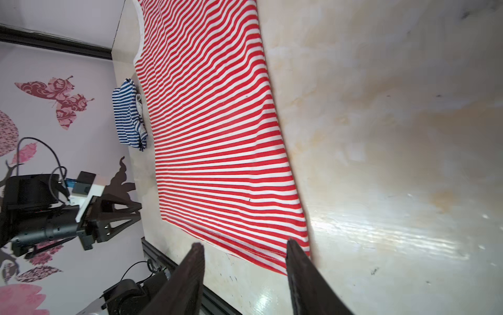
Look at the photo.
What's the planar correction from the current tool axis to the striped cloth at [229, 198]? left: 0.021 m / down: 0.091 m
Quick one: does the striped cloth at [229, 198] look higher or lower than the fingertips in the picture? higher
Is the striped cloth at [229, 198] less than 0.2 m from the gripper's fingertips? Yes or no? yes
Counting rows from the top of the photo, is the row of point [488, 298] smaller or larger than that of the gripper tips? larger
